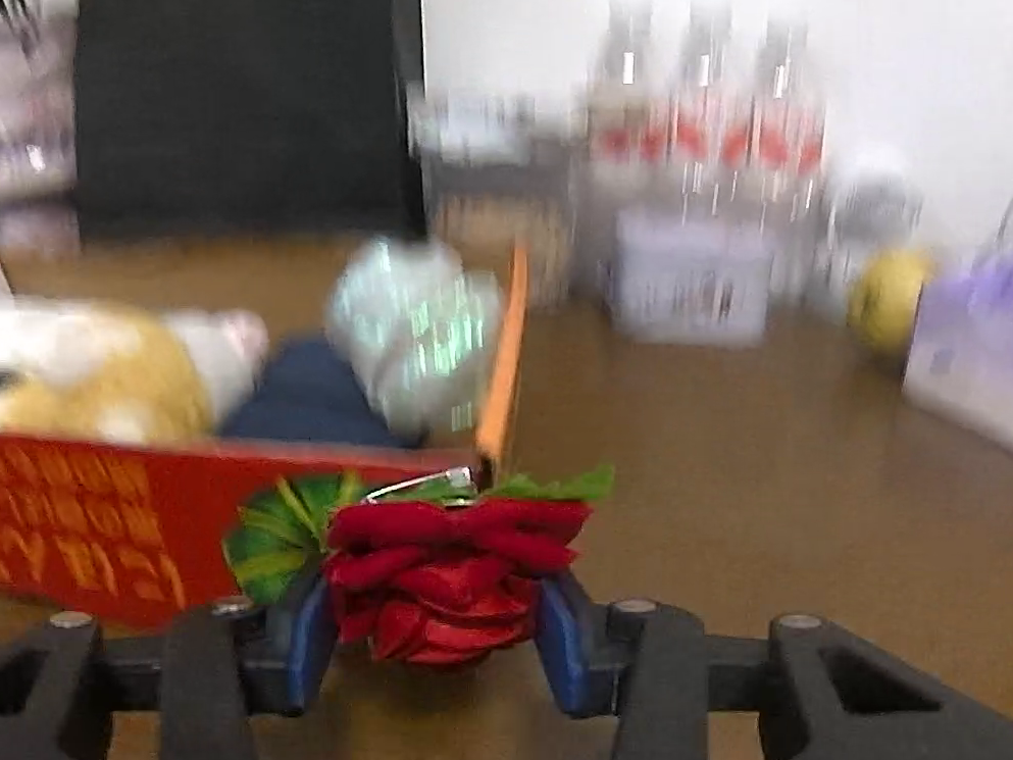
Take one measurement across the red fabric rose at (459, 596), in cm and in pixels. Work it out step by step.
Physical size ≈ 2.7 cm
Edge pixels: (456, 508), (462, 662)
Size in the image = √((462 − 456)² + (662 − 508)²) = 154 px
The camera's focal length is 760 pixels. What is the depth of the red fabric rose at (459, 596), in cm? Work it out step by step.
Distance from the camera = focal length × physical size / size in the image = 760 × 2.7 / 154 = 13.3 cm
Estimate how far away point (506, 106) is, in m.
0.446
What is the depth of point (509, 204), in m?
0.491
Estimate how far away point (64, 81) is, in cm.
49.1
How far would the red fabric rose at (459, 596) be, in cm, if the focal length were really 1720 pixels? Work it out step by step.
Distance from the camera = focal length × physical size / size in the image = 1720 × 2.7 / 154 = 30.2 cm
